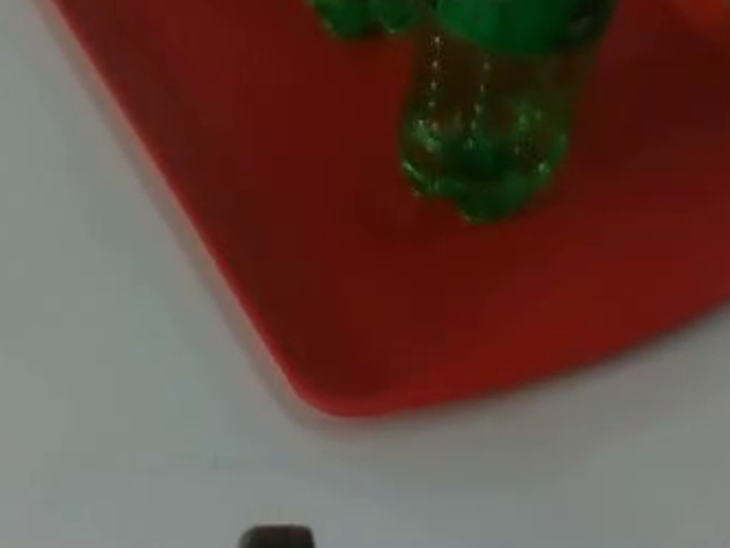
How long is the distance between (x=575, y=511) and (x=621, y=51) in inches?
8.84

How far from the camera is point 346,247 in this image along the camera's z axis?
1.667ft

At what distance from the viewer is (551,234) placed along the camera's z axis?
51.3 centimetres

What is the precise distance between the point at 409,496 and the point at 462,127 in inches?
5.27

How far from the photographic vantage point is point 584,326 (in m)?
0.479

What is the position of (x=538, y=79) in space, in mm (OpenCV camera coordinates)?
(60, -67, 464)

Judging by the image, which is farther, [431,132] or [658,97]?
[658,97]

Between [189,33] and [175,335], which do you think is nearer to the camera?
[175,335]

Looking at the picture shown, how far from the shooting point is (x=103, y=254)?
0.508 m

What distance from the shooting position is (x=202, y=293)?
49.6 cm

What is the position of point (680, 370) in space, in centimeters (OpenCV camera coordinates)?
(11.1, 3.4, 47.7)

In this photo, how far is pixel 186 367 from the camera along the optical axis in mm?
475

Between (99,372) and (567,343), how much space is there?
0.165 meters

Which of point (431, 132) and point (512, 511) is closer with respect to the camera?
point (512, 511)

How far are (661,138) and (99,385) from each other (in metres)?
0.245

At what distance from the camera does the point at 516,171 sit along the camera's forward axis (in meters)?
0.500

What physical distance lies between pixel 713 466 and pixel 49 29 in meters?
0.338

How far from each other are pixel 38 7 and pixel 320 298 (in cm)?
21.3

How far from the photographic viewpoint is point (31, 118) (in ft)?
1.817

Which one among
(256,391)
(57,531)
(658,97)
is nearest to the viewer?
(57,531)

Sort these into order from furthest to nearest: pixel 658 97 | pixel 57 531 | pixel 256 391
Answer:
pixel 658 97 > pixel 256 391 > pixel 57 531

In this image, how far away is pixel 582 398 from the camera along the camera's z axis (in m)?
0.469

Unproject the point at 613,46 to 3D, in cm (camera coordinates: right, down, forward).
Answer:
(10.6, -9.8, 58.0)
